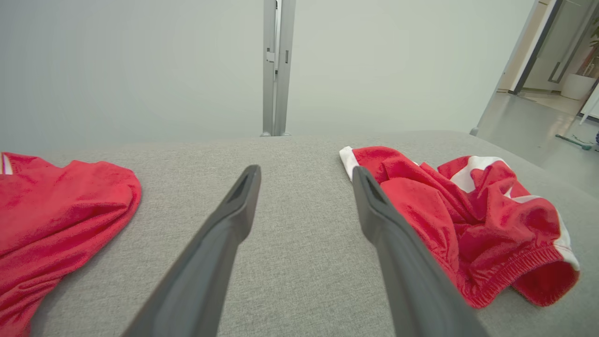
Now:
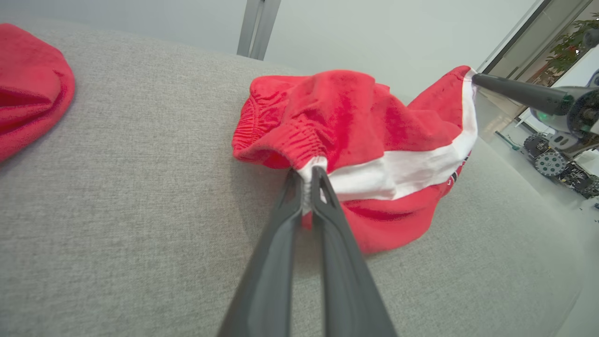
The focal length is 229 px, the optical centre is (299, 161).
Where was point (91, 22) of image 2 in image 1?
[153, 134]
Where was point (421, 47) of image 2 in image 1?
[429, 81]
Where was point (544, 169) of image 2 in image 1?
out of view
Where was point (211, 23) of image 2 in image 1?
[238, 113]
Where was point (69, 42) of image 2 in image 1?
[137, 160]
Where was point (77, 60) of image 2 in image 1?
[143, 172]
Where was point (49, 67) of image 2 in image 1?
[125, 183]
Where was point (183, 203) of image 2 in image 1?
hidden
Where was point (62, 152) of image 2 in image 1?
[134, 238]
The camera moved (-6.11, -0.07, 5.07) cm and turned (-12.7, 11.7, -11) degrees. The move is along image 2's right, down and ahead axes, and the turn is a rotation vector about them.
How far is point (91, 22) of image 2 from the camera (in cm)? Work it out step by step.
In image 1: (153, 134)
Lens distortion: too large to triangulate
Estimated depth ≈ 48.6 cm
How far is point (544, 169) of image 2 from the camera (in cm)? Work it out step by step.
In image 1: out of view, so can't triangulate
Estimated depth ≈ 187.3 cm
